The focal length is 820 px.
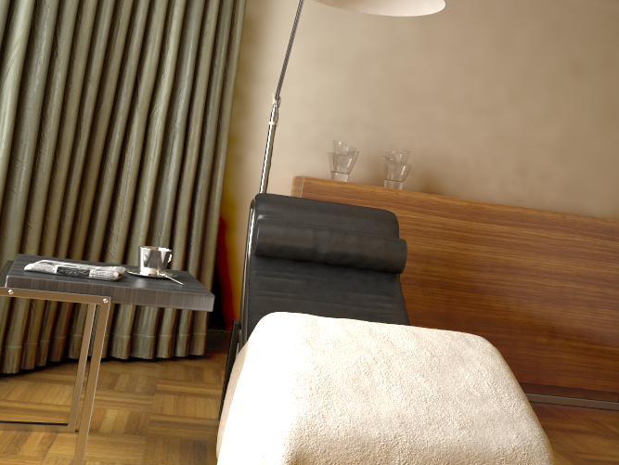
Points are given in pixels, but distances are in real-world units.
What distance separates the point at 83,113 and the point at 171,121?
1.57 ft

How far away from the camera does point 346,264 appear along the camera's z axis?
9.95 ft

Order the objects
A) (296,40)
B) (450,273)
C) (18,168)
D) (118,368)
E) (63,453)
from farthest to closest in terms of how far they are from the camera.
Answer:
(296,40) → (450,273) → (118,368) → (18,168) → (63,453)

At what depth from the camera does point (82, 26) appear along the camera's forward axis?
125 inches

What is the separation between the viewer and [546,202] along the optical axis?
4.37 m

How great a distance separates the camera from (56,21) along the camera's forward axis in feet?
10.2

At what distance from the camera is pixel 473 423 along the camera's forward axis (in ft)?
5.86

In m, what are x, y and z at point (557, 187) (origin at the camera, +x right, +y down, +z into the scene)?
(1.33, -0.24, 4.37)

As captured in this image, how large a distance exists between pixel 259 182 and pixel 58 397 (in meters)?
1.54

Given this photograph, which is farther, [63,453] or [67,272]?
[63,453]

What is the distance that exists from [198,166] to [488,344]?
2.03 meters

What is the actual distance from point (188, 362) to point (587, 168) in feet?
7.60

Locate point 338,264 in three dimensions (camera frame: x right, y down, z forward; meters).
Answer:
(0.11, 0.12, 3.04)

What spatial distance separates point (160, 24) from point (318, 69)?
96 cm

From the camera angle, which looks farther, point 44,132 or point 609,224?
point 609,224

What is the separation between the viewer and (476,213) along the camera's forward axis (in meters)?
3.86

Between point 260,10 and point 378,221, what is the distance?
1496mm

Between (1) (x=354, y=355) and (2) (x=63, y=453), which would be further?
(2) (x=63, y=453)

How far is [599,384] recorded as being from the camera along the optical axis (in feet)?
13.1

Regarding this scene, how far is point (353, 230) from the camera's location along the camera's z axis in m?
3.06

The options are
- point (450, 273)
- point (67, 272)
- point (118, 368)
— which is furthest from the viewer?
point (450, 273)

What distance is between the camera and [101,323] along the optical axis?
6.96 feet

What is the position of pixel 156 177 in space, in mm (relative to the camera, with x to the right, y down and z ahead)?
(-666, -241, 3605)
